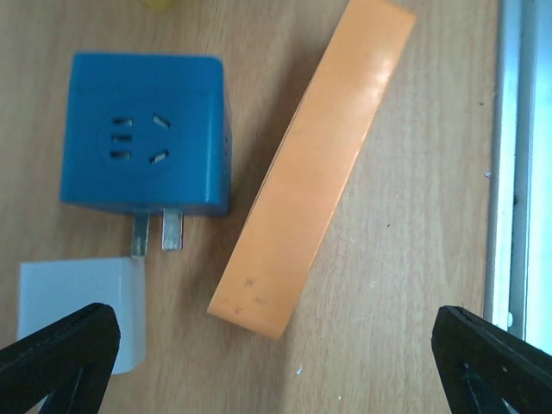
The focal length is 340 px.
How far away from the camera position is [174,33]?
0.194 meters

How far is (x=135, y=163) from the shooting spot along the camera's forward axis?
0.123m

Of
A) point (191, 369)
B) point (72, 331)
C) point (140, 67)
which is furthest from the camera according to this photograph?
point (191, 369)

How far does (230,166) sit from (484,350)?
5.27 inches

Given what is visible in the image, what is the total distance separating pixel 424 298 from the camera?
0.182m

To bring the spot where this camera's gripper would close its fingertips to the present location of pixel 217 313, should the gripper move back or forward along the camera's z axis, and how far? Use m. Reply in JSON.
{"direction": "forward", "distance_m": 0.035}

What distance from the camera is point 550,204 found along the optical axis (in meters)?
0.189

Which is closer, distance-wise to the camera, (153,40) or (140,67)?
(140,67)

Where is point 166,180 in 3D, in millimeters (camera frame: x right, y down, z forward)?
(-39, -9, 123)

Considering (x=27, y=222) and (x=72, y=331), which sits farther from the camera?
(x=27, y=222)

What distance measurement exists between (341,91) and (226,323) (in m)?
0.126

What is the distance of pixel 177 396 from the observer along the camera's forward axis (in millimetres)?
170

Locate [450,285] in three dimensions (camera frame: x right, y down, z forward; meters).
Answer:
(0.097, 0.044, 0.183)

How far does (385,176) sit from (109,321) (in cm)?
15.3

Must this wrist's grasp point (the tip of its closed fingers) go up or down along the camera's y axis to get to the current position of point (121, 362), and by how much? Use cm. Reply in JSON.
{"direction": "down", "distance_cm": 3.5}

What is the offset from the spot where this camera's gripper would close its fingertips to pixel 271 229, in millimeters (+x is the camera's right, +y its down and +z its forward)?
(-1, -24, 38)

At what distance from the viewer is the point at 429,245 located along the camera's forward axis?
18.5 cm

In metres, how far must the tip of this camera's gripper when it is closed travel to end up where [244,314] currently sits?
0.037

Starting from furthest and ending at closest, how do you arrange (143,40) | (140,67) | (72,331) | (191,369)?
(143,40)
(191,369)
(140,67)
(72,331)

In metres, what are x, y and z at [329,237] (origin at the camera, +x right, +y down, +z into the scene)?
(0.031, 0.018, 0.183)

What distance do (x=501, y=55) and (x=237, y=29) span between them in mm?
158

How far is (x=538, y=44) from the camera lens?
0.661ft

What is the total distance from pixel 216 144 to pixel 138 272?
80 mm

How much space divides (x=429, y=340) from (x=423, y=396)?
2.9cm

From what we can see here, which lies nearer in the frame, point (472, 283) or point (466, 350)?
point (466, 350)

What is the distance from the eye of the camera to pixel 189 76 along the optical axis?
0.128m

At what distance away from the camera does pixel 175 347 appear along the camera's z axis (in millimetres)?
173
